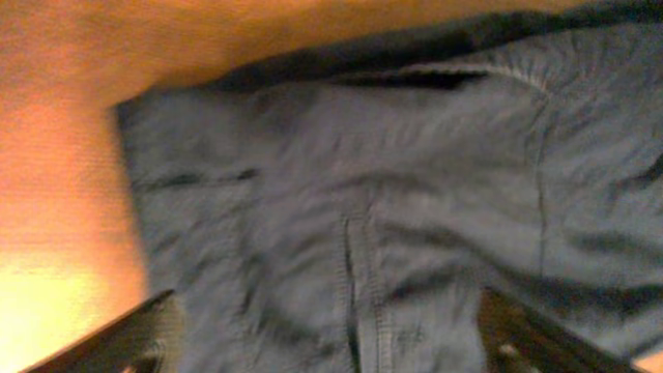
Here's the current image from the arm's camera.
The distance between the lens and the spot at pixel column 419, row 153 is 7.8 inches.
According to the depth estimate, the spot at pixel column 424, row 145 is 7.8 inches from the camera.
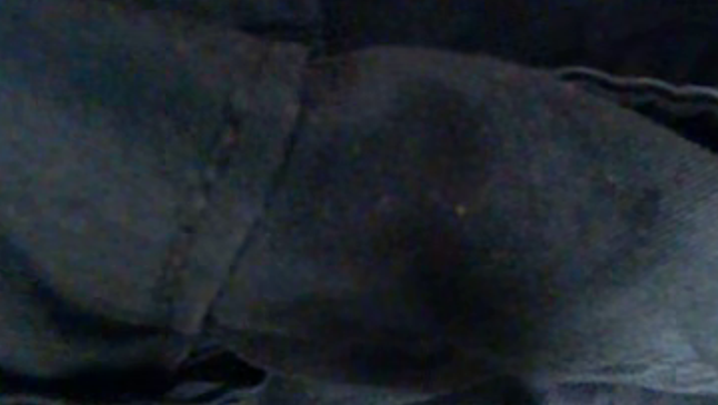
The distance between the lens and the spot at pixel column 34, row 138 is 3.1 inches.
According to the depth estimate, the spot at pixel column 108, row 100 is 3.1 inches from the camera.
